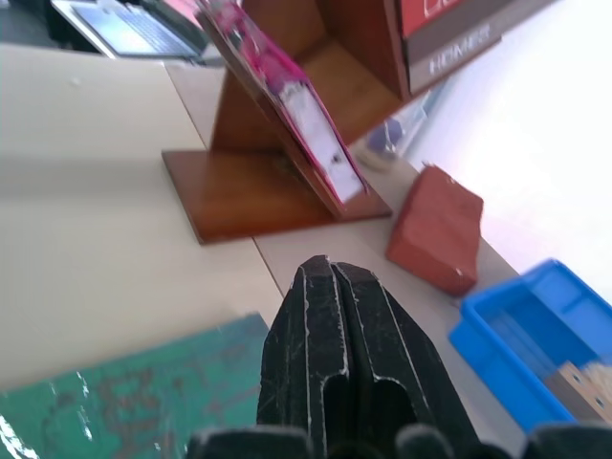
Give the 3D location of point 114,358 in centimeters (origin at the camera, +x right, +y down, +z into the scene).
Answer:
(-14.4, 9.9, 28.8)

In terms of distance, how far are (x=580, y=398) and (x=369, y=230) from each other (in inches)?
11.49

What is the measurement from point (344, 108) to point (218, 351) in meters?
0.282

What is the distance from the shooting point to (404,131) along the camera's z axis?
0.642 m

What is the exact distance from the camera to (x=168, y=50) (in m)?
1.007

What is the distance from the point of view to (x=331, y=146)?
322 millimetres

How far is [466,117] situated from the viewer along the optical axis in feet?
2.716

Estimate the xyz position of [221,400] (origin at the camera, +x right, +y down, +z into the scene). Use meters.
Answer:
(-0.058, 0.124, 0.273)

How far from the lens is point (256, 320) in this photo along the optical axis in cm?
33.6

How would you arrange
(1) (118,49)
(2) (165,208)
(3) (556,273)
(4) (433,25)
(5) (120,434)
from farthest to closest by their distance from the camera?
(1) (118,49)
(3) (556,273)
(2) (165,208)
(4) (433,25)
(5) (120,434)

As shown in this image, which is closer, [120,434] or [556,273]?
[120,434]

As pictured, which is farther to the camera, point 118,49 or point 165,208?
point 118,49

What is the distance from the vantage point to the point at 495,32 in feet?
1.171

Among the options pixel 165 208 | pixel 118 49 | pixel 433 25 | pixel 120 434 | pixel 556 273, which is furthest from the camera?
pixel 118 49

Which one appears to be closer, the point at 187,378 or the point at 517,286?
the point at 187,378

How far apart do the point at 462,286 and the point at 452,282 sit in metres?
0.013

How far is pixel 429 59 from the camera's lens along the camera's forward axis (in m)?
0.348

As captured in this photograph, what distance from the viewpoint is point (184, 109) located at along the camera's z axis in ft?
1.870

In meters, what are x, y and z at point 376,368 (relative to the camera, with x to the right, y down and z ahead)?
(0.012, 0.022, 0.059)

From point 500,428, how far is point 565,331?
8.36 inches

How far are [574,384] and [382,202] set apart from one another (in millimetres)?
320

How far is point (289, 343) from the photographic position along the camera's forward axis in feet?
0.212

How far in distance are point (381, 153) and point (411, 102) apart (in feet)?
0.860
